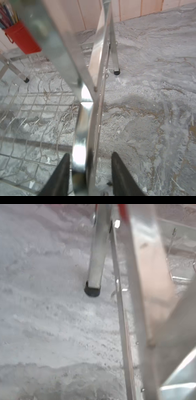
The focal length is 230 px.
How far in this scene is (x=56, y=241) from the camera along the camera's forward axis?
30.9 centimetres

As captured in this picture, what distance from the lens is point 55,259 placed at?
29.1 centimetres

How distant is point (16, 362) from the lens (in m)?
0.213

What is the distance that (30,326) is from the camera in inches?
9.28

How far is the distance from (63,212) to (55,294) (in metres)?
0.127

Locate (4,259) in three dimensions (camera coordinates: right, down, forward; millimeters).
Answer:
(-85, -36, 280)

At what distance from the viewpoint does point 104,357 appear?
22.6 cm

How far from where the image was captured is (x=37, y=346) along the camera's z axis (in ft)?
0.736

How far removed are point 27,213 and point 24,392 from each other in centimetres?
20.5

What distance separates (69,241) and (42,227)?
31 millimetres

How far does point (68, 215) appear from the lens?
34.2cm

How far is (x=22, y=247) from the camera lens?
293 mm

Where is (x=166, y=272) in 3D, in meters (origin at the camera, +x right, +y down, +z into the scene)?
(0.025, -0.010, 0.084)

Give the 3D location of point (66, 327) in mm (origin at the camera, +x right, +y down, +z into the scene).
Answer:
(-27, 24, 240)

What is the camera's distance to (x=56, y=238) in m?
0.313
